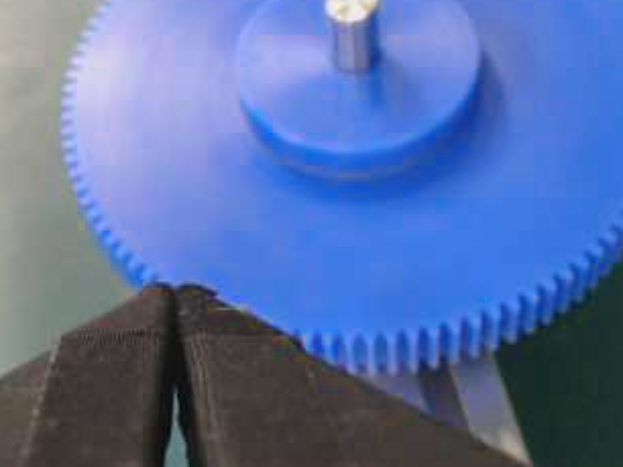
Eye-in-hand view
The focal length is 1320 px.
Question: Looking at this photo, what's the depth of pixel x=68, y=449? In cm, please.
Answer: 10.2

Question: Camera-to-pixel x=481, y=388 range? In cm, please.
Answer: 30.4

Question: What distance separates pixel x=68, y=25 from pixel x=112, y=423? In cm, please.
Answer: 31.8

Question: In terms of distance to the camera, which is greater: pixel x=51, y=170 or pixel x=112, y=423?
Answer: pixel x=51, y=170

Question: Q: distance between pixel x=143, y=394 and pixel x=51, y=170? In cm, please.
Answer: 27.3

Question: How far off is pixel x=277, y=390 from whoever took this picture? In cm, please.
Answer: 11.6

